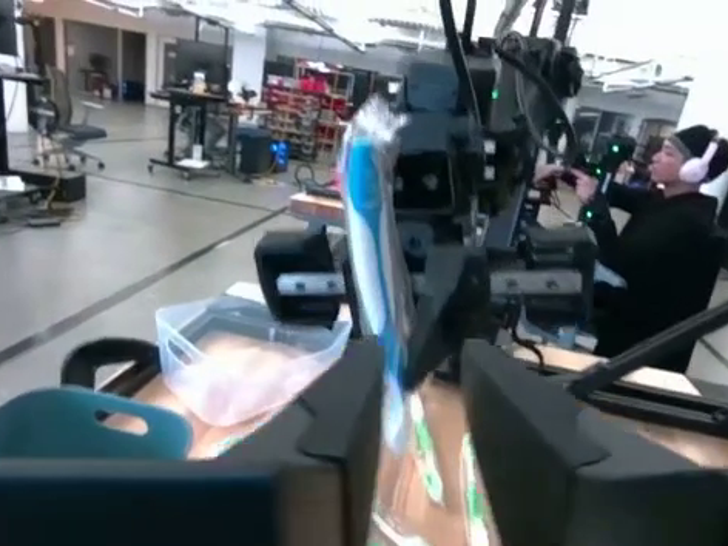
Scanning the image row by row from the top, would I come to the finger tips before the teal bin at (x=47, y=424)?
yes
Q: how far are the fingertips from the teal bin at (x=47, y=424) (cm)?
40.6
